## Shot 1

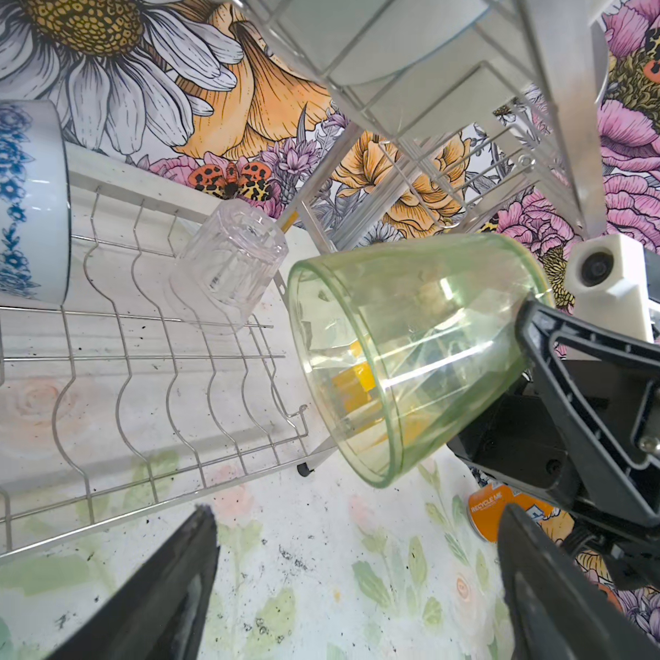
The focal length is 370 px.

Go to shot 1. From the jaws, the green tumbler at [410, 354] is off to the right as seen in the photo.
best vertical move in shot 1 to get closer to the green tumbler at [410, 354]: up
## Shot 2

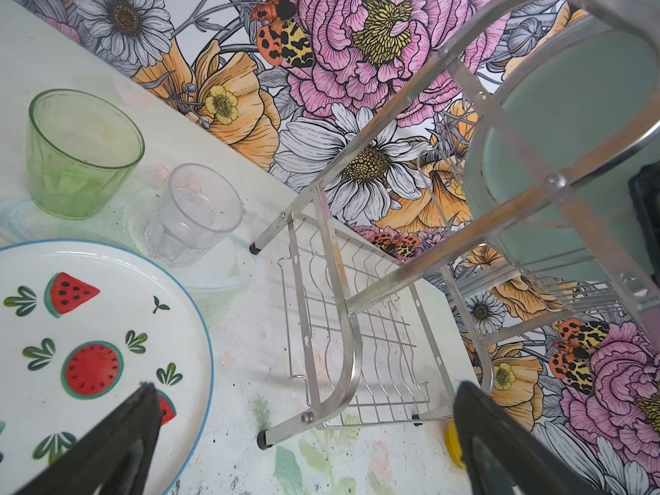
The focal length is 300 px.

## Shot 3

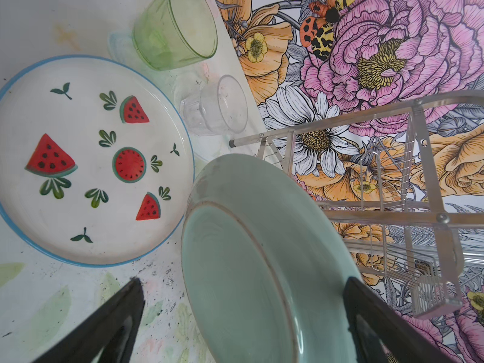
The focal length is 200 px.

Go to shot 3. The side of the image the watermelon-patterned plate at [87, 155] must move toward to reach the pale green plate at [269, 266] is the right.
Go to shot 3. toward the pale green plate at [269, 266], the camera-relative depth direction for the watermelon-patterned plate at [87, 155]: closer
